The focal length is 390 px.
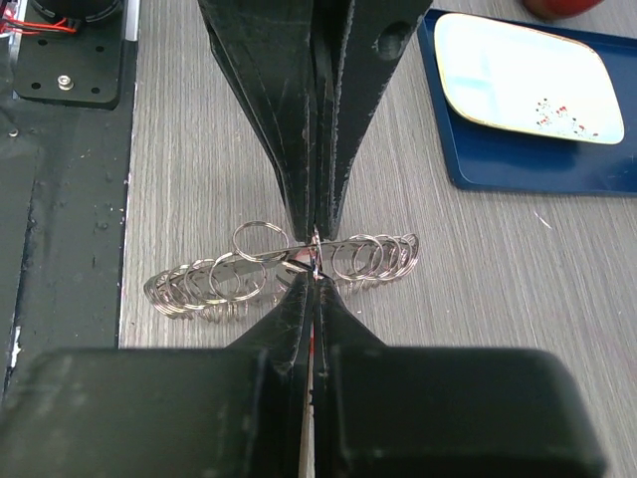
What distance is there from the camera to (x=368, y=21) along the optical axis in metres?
0.08

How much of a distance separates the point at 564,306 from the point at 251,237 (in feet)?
0.94

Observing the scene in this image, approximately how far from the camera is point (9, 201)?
26.3cm

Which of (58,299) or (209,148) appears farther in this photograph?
(209,148)

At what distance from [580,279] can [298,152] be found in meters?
0.37

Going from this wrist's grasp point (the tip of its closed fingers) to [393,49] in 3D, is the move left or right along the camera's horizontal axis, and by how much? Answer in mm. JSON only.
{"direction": "right", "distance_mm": 19}

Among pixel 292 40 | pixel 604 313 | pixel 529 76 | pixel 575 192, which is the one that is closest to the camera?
pixel 292 40

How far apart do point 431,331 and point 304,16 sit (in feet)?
0.92

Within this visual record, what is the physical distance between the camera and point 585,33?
462mm

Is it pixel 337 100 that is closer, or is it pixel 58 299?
pixel 337 100

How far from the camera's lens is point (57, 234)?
0.871ft

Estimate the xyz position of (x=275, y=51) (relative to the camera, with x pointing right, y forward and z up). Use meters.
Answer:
(-0.009, 0.080, 0.039)

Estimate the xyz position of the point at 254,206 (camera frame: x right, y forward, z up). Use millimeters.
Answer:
(-52, 308, 25)

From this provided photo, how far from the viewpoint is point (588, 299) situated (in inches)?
14.17

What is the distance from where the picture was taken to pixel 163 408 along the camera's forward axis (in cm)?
3.1

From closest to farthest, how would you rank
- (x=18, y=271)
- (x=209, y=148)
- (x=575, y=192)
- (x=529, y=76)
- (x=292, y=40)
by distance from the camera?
1. (x=292, y=40)
2. (x=18, y=271)
3. (x=209, y=148)
4. (x=575, y=192)
5. (x=529, y=76)

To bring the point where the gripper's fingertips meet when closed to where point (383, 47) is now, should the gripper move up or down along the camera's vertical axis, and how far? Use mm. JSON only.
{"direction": "up", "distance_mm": 59}

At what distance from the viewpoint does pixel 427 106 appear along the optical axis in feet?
1.26

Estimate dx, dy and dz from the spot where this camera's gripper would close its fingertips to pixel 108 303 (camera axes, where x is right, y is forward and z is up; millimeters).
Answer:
(-140, 112, -26)

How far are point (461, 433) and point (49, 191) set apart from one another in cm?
31.9

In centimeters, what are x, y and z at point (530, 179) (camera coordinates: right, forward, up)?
(21.0, 38.5, 5.8)

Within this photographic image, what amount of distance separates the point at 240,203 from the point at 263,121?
217 mm

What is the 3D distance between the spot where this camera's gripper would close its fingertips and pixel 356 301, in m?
0.16

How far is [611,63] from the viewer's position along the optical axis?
474mm

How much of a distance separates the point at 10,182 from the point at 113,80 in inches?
4.21

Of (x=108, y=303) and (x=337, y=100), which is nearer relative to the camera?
(x=337, y=100)

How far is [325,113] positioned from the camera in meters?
0.10
